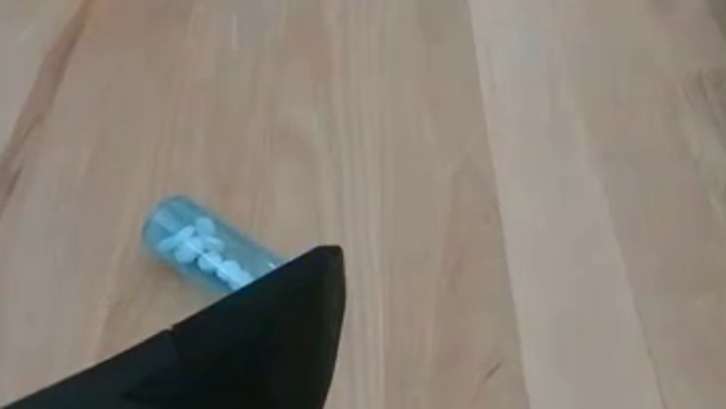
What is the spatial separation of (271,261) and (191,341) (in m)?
0.16

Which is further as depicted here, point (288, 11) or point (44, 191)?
point (288, 11)

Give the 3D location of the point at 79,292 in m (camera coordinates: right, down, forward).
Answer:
(-0.096, 0.030, 0.253)

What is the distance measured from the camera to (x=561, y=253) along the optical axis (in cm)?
25.6

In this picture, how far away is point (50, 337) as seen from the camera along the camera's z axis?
24.3cm

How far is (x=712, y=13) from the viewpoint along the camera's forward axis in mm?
346

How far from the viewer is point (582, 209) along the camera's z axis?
0.27 meters

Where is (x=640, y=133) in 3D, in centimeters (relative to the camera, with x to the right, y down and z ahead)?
(12.8, -3.3, 29.4)

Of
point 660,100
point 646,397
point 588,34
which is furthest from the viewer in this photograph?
point 588,34

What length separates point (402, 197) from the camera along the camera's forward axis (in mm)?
275

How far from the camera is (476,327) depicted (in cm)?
23.9

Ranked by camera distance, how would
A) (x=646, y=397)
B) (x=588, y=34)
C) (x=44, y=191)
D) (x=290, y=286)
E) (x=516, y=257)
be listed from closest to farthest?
(x=290, y=286) < (x=646, y=397) < (x=516, y=257) < (x=44, y=191) < (x=588, y=34)

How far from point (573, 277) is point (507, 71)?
0.12 metres

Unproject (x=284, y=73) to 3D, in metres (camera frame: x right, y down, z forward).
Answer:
(-0.035, -0.061, 0.319)

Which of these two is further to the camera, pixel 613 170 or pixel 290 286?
pixel 613 170

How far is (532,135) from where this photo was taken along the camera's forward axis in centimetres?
29.4

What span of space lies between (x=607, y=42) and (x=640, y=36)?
20 mm

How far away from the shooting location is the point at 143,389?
67 millimetres

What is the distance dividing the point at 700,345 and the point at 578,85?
5.41 inches

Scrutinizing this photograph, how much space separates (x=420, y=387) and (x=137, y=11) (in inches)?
9.20

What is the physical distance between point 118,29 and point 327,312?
10.98 inches

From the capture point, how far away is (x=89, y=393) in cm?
6.7

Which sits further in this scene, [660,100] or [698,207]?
[660,100]
